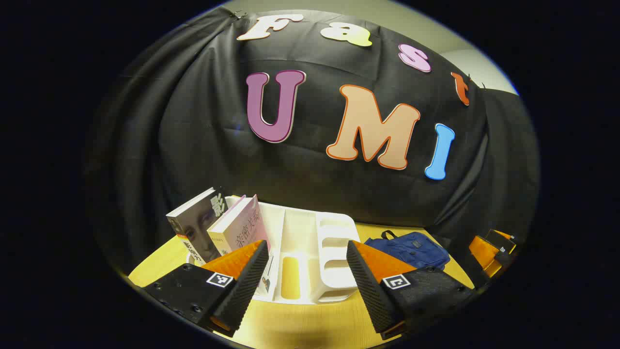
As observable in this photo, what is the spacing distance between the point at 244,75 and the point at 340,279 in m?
0.77

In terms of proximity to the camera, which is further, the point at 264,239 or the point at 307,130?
the point at 307,130

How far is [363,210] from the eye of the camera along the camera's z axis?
2.165ft

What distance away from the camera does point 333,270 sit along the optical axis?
0.24m

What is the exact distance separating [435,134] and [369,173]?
359 mm

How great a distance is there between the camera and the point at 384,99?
0.43m

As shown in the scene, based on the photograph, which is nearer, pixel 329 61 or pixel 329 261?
pixel 329 261

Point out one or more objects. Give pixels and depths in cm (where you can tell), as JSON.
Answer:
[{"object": "white bookshelf", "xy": [310, 251]}, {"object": "cover", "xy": [193, 225], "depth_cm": 19.4}, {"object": "schoolbag", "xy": [412, 248], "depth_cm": 43.4}]

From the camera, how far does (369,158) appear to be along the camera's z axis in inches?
21.05

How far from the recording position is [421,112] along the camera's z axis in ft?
1.43

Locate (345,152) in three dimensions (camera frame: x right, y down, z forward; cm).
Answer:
(12.4, -9.9, 53.4)

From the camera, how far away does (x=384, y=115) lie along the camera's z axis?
454mm

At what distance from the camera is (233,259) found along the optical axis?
95 millimetres

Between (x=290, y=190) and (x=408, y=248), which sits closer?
(x=408, y=248)

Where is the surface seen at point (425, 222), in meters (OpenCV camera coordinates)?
(0.655, 0.294, 0.672)

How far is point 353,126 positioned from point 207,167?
25.41 inches

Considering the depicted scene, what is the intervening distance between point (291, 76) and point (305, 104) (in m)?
0.13

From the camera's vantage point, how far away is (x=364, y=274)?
0.08 metres
